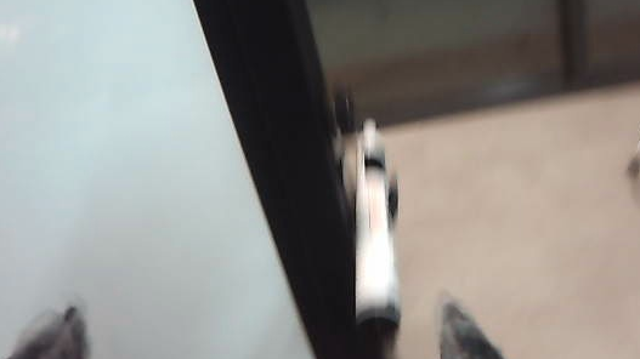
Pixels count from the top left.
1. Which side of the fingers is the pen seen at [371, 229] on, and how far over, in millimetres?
Close to 30 millimetres right.
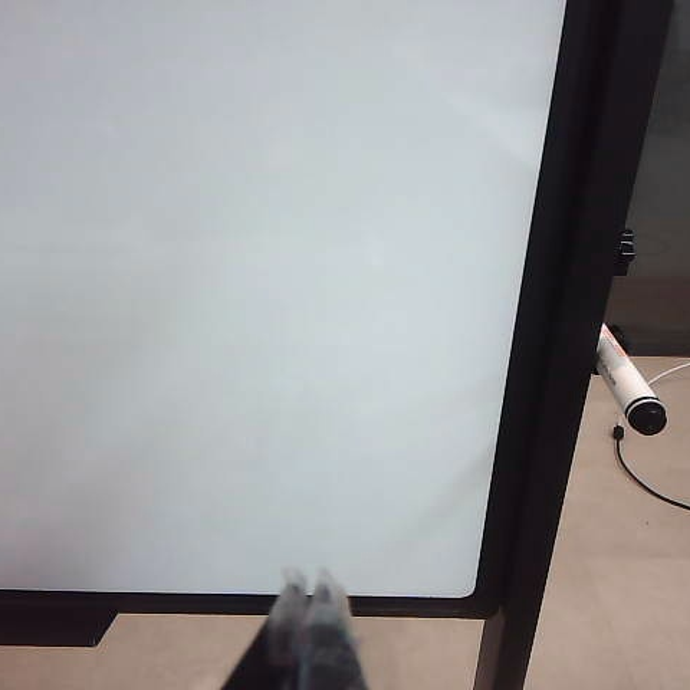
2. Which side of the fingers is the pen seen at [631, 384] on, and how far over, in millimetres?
Close to 120 millimetres right.
